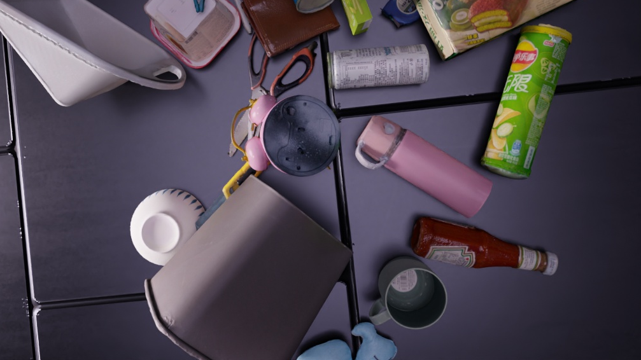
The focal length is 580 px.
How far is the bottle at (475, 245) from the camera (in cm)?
85.4
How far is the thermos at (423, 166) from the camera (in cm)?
85.1
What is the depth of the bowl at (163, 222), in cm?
87.4
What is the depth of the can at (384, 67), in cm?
86.7
